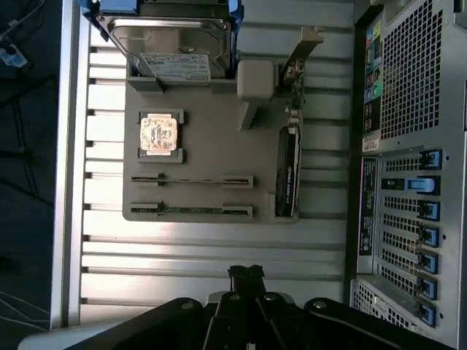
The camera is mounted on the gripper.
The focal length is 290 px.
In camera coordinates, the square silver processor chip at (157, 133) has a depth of 14 inches.
